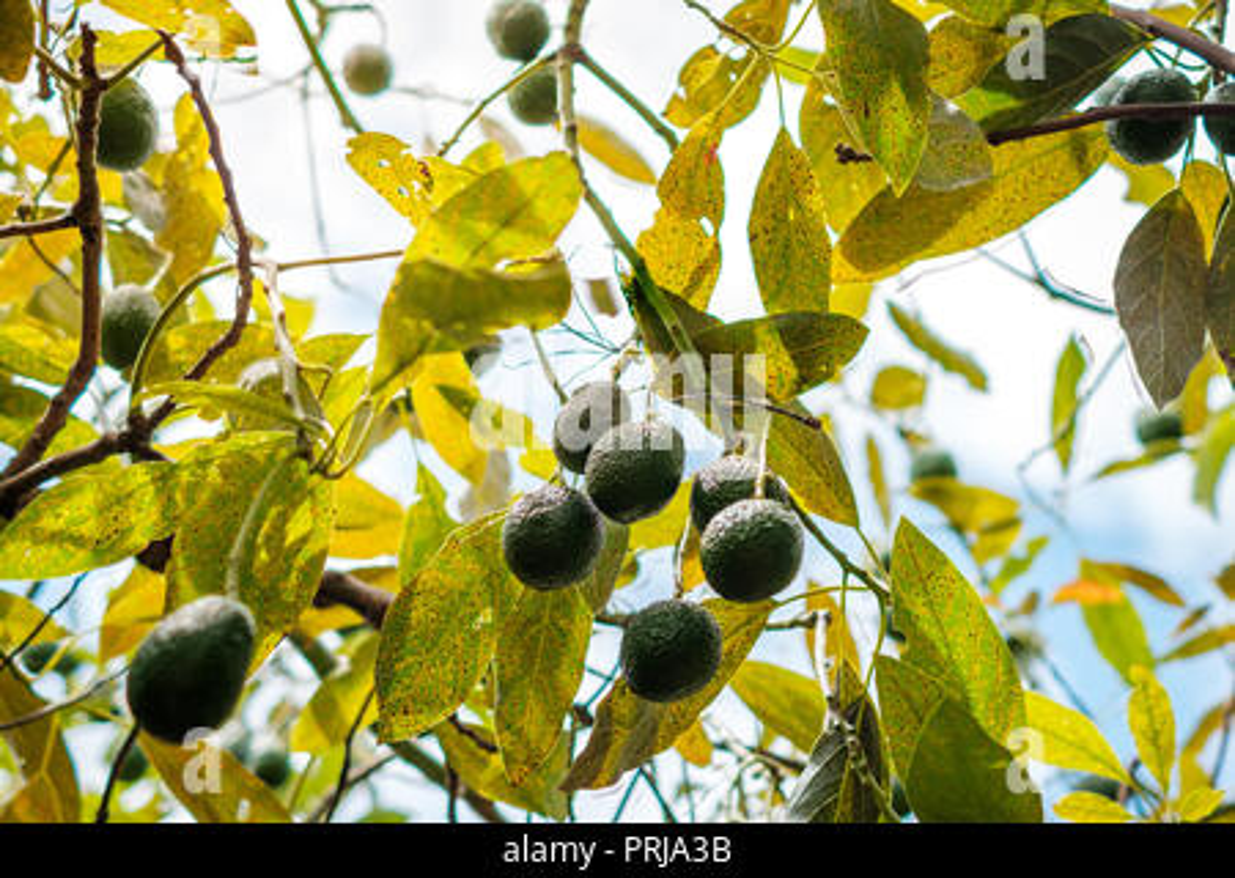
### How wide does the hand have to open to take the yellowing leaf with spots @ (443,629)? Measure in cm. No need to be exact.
7

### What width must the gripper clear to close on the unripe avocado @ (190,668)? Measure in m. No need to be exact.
0.05

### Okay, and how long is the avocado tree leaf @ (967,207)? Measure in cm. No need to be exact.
19

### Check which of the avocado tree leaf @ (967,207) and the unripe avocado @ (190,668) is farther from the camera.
avocado tree leaf

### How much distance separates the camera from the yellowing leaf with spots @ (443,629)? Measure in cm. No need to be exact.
107

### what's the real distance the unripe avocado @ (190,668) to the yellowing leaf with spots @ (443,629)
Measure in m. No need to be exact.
0.22

